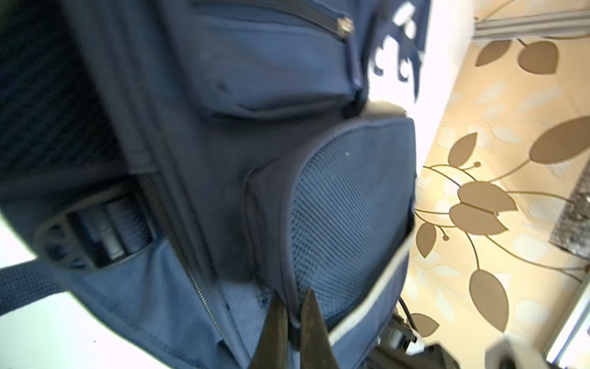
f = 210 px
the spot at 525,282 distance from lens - 0.539 m
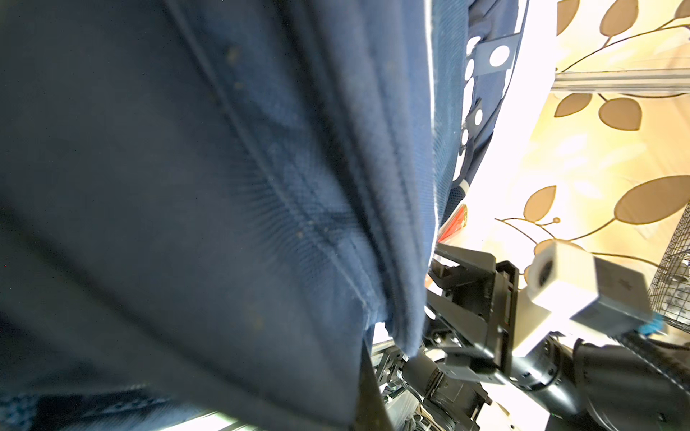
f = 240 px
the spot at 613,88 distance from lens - 0.616 m
